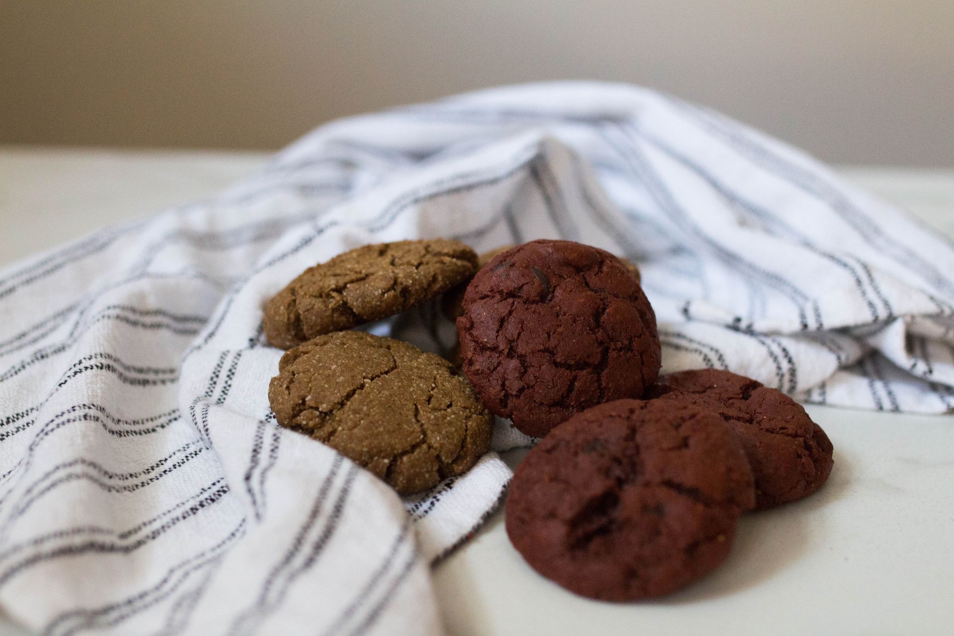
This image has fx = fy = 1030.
Question: What is the distance between the camera and the light brown cookie near 382,407 (centimeters)? Roughly is fine. Just the number.
Answer: 31

Question: the cookie near 630,499, width
Give it in centimeters. Roughly is fine. Just the number.
Answer: 7

Question: For the log: distance between the cookie near 630,499 and the light brown cookie near 382,407 (centimeters)? Roughly is fine. Just the number.
Answer: 8

